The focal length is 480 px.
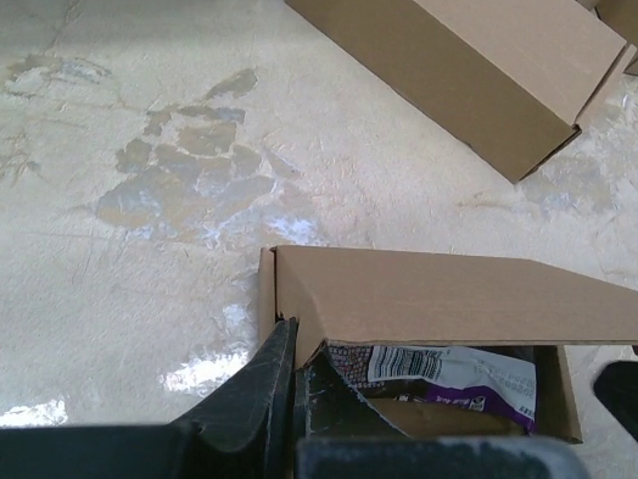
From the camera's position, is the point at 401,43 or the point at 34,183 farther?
the point at 401,43

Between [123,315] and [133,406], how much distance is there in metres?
0.037

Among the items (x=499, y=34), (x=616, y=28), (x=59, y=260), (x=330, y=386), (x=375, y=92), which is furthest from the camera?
(x=616, y=28)

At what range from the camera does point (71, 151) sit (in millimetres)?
219

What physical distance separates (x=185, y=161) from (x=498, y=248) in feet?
0.557

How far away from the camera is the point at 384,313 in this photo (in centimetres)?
11.9

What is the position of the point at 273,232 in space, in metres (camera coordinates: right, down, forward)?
(-0.022, -0.003, 0.227)

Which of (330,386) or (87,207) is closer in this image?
(330,386)

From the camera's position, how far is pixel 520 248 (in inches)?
10.28

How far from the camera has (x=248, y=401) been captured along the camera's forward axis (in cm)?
8.8

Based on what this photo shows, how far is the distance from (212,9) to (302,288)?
205mm

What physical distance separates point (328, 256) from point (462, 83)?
133mm

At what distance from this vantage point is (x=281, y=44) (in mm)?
278

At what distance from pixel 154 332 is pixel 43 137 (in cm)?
10.5

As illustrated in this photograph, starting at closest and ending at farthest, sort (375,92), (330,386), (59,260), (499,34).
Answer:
(330,386)
(59,260)
(499,34)
(375,92)

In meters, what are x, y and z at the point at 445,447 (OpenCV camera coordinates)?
(0.009, 0.015, 0.033)

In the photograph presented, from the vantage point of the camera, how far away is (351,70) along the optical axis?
28.3cm

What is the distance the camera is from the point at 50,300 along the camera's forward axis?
19.0 centimetres

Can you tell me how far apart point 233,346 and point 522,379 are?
4.86 inches

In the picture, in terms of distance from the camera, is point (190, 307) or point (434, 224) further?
point (434, 224)

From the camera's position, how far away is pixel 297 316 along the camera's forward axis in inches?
5.72

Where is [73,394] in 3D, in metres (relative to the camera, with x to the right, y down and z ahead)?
(-0.094, 0.059, 0.178)

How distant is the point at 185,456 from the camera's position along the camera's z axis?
1.38 inches
